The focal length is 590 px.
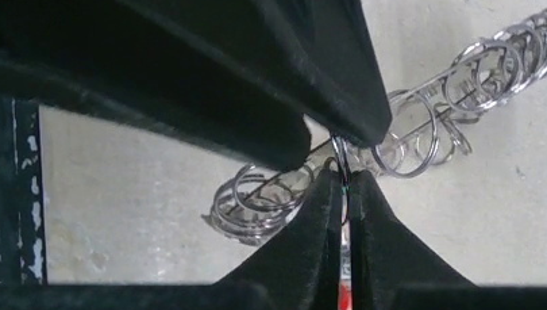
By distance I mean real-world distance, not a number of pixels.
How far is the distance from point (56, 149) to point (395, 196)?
0.557 ft

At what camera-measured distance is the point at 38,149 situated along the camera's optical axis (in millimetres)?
307

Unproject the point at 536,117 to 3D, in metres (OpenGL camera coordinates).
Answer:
(0.129, 0.018, -0.273)

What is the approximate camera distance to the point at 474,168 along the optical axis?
0.278 meters

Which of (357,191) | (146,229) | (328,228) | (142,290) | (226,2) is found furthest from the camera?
(146,229)

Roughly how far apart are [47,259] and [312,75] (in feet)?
0.835

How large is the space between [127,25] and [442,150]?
0.215 metres

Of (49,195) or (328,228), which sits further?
(49,195)

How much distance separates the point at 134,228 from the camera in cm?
30.4

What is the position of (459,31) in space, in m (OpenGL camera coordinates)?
(0.091, 0.060, -0.275)

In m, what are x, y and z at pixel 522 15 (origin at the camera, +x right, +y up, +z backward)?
(0.121, 0.068, -0.270)

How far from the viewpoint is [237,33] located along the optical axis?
0.082 metres

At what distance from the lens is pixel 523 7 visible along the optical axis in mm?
270

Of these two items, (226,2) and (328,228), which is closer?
(226,2)

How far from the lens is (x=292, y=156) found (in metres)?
0.131

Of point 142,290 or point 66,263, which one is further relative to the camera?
point 66,263

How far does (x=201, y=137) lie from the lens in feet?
0.359

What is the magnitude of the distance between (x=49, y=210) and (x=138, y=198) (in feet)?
0.148

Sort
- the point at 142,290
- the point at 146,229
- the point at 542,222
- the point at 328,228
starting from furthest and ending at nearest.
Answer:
the point at 146,229 → the point at 542,222 → the point at 328,228 → the point at 142,290

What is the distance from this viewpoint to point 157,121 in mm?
101

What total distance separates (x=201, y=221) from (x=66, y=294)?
26.5 centimetres

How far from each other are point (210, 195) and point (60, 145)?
79 mm

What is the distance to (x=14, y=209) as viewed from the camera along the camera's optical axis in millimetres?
309
